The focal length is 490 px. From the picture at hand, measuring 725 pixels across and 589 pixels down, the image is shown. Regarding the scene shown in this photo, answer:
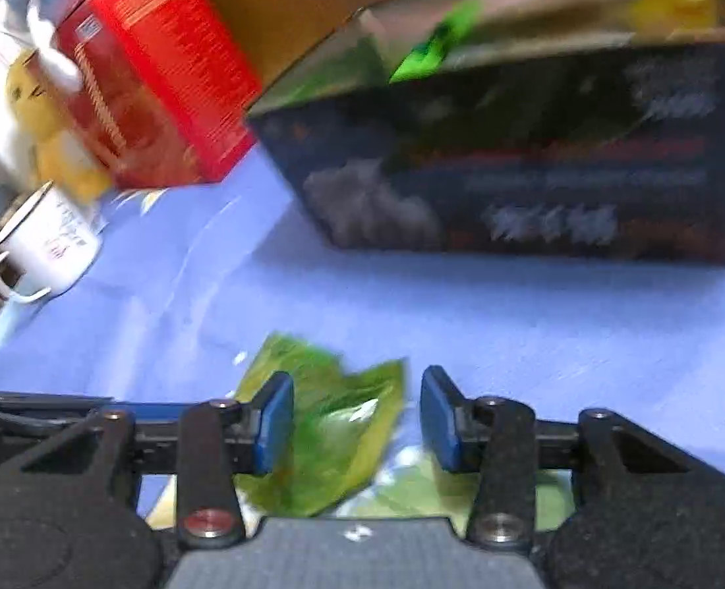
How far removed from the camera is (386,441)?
157 mm

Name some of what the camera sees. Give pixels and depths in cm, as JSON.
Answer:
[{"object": "packet", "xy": [329, 436], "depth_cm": 16.2}, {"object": "red carton", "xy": [157, 67], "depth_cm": 32.8}]

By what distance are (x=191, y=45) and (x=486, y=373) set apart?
1.145ft

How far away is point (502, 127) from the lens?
0.465ft

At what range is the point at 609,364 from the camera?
13.9 centimetres

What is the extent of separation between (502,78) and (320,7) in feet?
0.956

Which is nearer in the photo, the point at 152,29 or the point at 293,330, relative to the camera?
the point at 293,330

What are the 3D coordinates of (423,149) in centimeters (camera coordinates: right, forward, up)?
(2.1, 16.6, 5.1)

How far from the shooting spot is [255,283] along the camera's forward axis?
26.0 centimetres

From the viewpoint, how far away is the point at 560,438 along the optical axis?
0.087 metres

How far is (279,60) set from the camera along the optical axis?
0.411m

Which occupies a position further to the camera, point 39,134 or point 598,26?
point 39,134

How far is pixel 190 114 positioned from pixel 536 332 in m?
0.323

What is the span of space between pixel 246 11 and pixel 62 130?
0.839 ft

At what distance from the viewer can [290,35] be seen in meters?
0.387

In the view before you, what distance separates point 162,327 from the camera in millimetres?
274

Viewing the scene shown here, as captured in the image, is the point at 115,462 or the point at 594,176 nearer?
the point at 115,462

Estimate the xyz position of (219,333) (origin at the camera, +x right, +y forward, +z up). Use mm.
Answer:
(-73, 244, -20)
